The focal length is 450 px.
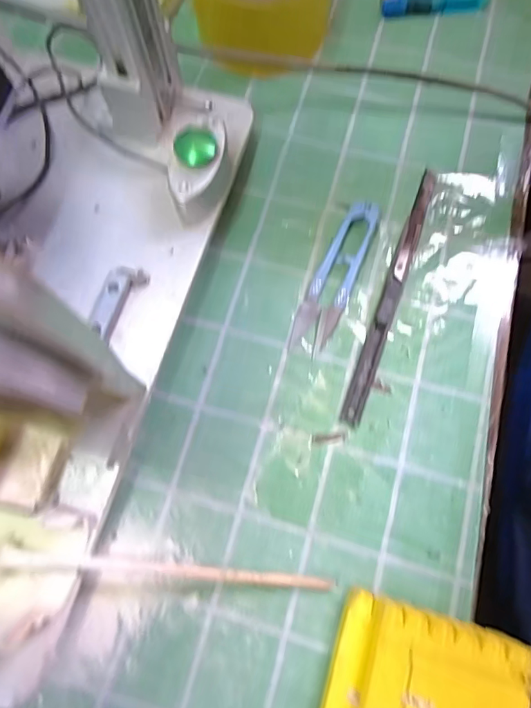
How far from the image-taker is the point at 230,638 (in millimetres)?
221

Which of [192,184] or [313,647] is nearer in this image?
[313,647]

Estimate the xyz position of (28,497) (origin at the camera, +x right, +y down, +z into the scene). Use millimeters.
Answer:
(-58, 35, 110)

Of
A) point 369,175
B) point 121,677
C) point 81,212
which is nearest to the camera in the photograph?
point 121,677

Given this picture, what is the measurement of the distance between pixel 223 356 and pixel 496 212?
0.199 m

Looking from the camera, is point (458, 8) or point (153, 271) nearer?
point (153, 271)

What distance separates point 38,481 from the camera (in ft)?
0.368

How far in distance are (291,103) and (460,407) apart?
0.232 m

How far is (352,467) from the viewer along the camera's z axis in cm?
24.4

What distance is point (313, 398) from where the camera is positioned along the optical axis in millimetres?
256

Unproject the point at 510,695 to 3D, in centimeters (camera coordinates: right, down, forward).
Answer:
(10.4, 14.5, 19.1)

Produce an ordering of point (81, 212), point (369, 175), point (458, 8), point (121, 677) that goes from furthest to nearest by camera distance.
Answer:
point (458, 8)
point (369, 175)
point (81, 212)
point (121, 677)

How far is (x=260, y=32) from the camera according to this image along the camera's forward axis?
0.297 metres

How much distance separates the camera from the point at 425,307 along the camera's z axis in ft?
0.892

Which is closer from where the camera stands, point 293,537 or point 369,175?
point 293,537

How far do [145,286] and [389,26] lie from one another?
271mm

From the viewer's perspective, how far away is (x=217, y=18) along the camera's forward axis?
0.291m

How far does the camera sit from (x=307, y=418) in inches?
9.95

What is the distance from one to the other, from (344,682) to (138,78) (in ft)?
1.043

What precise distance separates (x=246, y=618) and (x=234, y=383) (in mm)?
120

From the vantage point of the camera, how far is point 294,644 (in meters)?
0.220

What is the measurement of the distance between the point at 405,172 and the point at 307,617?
0.888 ft

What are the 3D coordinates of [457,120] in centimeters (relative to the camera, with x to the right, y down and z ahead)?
(13.3, -16.2, 31.3)
